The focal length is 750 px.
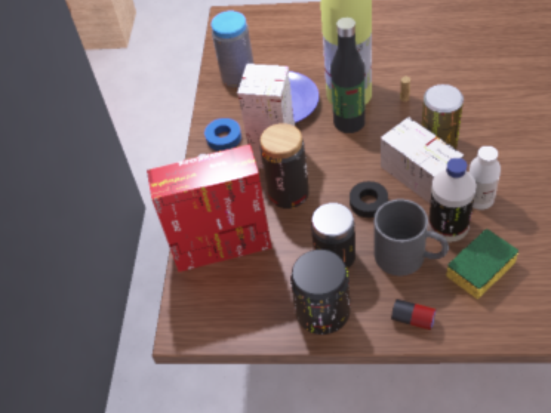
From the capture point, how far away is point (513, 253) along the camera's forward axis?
1.158 metres

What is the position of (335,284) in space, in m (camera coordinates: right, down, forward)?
(0.085, 0.111, 1.060)

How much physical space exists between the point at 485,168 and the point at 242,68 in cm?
52.3

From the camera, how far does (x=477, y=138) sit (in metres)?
1.355

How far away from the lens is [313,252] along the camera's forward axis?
1.098 m

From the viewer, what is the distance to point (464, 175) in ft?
3.715

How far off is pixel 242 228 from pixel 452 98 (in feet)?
1.362

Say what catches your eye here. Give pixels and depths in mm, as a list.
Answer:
- bottle (347, 80): 1291 mm
- jar (335, 231): 1129 mm
- box (415, 156): 1243 mm

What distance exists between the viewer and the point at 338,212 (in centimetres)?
115.1

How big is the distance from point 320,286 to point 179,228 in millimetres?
243

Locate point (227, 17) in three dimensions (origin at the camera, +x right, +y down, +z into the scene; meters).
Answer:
(-0.091, -0.357, 1.417)

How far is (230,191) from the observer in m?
1.117

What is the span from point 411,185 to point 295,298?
0.330 meters

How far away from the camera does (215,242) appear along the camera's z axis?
1202 millimetres

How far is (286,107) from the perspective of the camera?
49.85 inches
